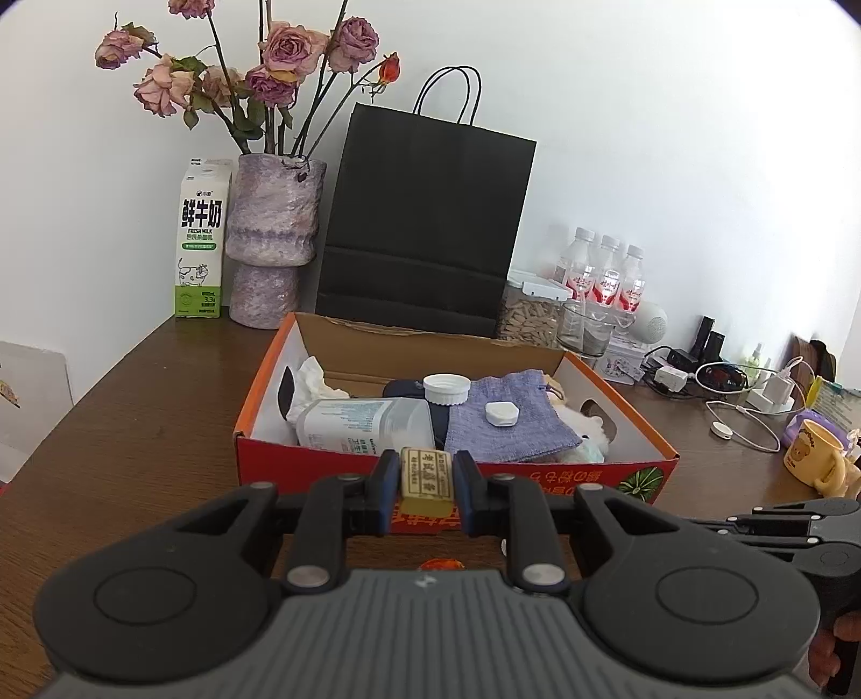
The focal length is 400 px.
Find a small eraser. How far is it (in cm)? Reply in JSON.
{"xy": [500, 413], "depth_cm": 32.9}
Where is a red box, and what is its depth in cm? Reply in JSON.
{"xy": [360, 357], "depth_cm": 43.4}
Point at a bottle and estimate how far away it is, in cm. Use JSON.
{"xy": [605, 287], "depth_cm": 65.6}
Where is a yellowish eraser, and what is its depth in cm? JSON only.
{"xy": [425, 469], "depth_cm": 13.3}
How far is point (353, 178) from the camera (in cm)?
47.9
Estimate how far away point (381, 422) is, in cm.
23.9
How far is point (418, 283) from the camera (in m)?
0.544
